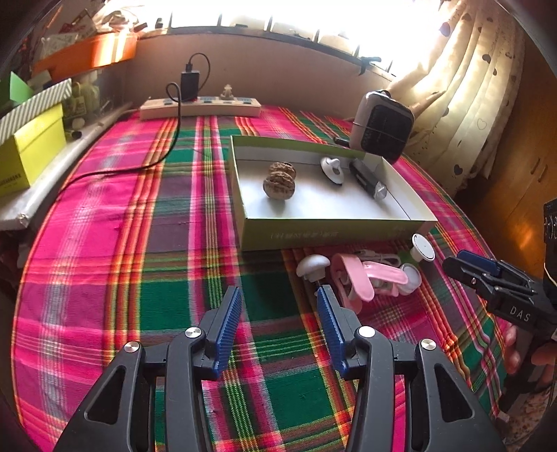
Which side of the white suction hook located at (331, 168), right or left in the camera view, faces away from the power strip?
right
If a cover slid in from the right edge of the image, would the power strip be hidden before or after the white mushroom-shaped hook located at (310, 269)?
after
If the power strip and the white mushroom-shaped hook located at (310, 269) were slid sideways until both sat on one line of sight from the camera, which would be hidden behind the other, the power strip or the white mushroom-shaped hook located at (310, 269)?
the power strip
